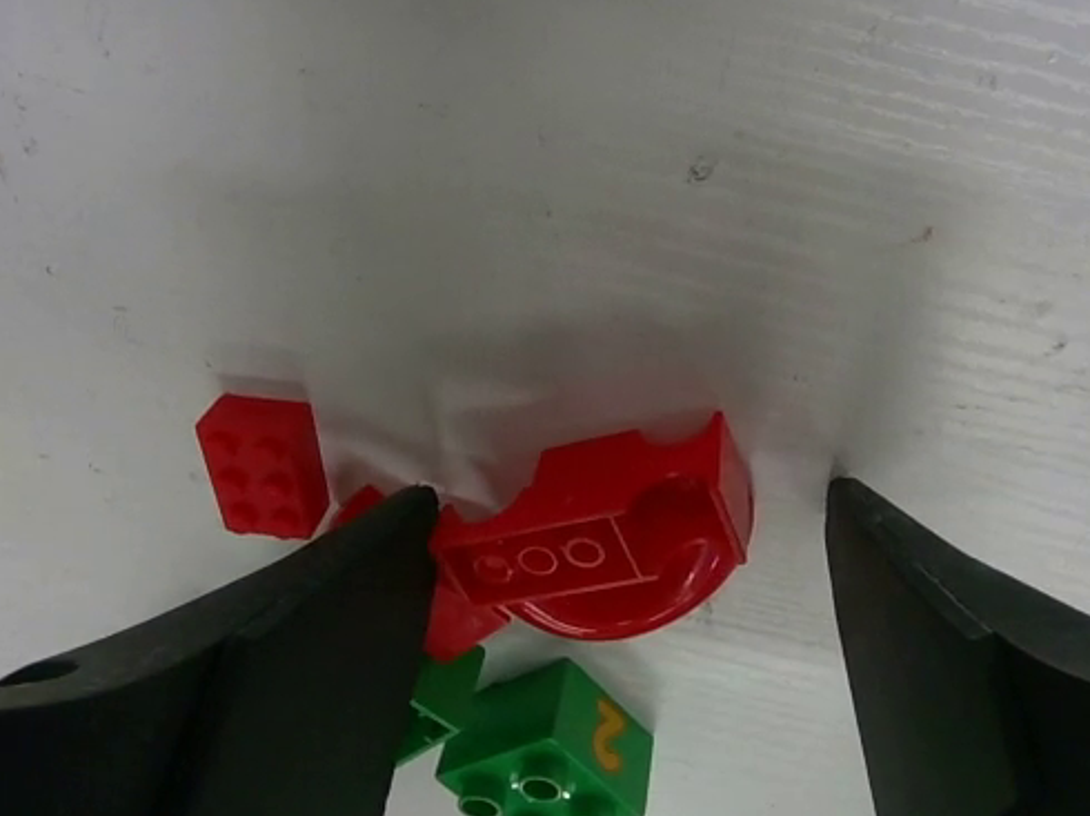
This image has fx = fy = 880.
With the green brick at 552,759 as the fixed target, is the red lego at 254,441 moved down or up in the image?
down
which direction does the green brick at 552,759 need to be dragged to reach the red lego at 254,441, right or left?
left
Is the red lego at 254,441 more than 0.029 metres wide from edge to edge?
no
